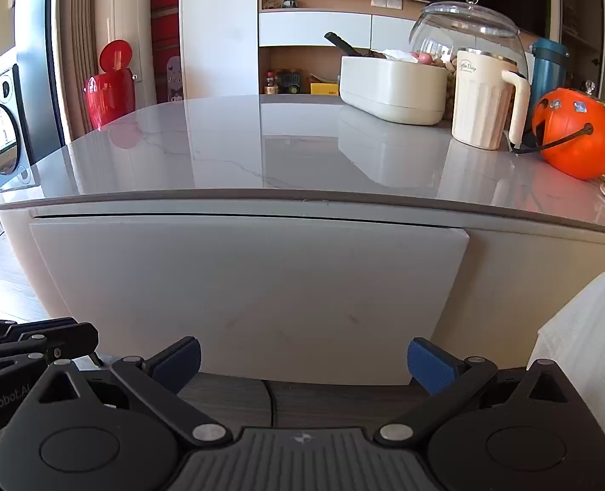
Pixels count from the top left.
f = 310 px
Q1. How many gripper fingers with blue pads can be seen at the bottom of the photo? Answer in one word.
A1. Two

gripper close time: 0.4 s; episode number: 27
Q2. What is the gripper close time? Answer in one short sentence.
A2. The gripper close time is 0.4 s.

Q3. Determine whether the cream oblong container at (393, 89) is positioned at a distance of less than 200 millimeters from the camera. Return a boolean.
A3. False

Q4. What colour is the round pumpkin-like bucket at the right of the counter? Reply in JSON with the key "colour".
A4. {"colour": "orange"}

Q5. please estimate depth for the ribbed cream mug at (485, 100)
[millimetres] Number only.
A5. 397

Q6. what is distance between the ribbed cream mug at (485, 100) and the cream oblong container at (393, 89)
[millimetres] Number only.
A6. 152

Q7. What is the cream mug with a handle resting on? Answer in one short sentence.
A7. The cream mug is resting on the glossy white countertop.

